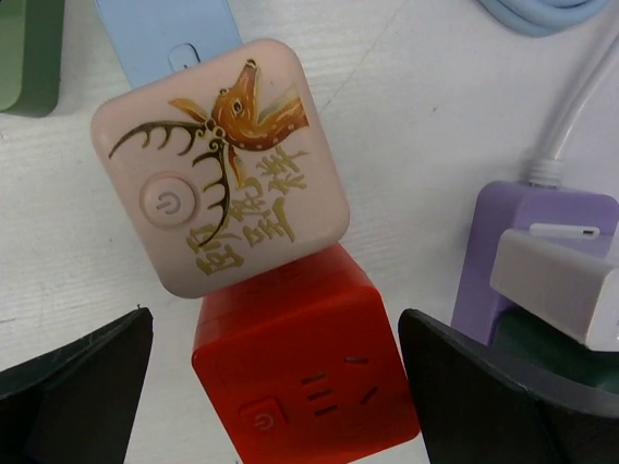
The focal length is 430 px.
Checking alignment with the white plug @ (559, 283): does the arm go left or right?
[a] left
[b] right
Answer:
[b] right
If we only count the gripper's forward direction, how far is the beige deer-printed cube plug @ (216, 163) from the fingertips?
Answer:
0.7 cm
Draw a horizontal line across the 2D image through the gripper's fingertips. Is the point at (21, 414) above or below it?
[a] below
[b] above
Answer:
[a] below
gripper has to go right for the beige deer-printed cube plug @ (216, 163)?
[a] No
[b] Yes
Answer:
[a] No
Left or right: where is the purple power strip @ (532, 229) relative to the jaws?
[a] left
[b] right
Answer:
[b] right
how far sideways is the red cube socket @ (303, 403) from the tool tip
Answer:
Right 0.9 cm
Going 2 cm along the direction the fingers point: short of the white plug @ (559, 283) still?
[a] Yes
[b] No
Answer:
[b] No
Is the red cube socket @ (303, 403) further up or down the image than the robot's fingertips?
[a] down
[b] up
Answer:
[a] down
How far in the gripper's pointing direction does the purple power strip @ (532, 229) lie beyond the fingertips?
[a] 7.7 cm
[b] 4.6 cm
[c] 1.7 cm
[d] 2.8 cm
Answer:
[b] 4.6 cm
